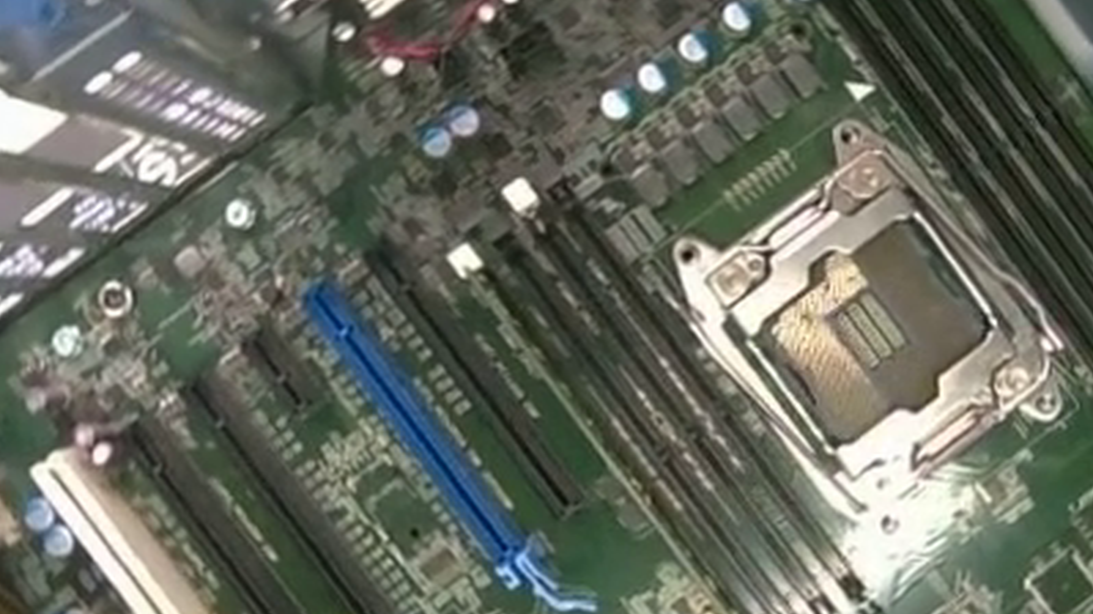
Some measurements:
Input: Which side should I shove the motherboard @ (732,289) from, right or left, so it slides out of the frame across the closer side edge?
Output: Left
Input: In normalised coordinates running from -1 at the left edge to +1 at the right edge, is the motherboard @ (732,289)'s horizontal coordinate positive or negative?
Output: Positive
